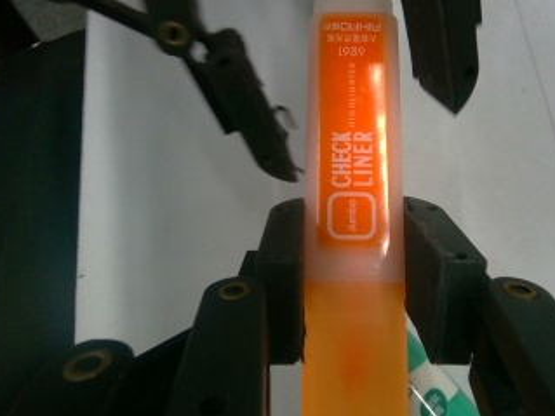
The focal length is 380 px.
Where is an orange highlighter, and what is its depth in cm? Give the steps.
Pixel: (354, 369)
Edges: (307, 208), (401, 208)
Apparent size = 401 - 307 = 94 px
True size ≈ 2.0 cm
Distance = focal length · true size / apparent size = 380 · 2.0 / 94 = 8.1 cm
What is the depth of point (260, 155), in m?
0.10
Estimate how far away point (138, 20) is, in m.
0.08
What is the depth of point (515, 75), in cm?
16.3
